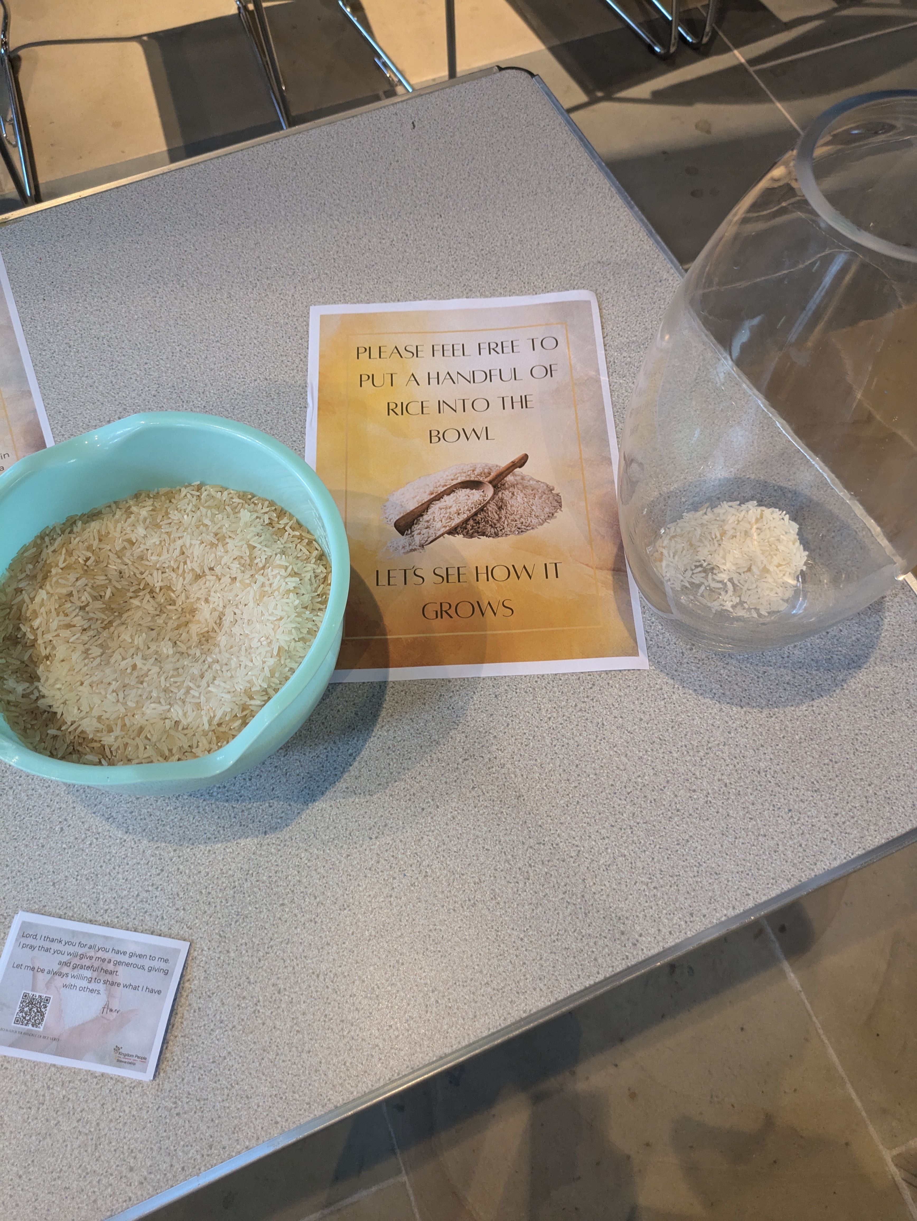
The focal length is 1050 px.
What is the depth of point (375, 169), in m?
0.858
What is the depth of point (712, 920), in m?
0.598
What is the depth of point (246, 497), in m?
0.641
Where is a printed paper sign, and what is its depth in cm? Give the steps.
Position in the image: (477, 530)
Edge pixels: (422, 303), (522, 673)
Size in pixels = √((522 − 422)² + (673 − 303)²) = 383 px
Real size ≈ 26.3 cm
Depth = focal length × real size ÷ size in pixels = 1050 × 26.3 ÷ 383 = 72.1 cm
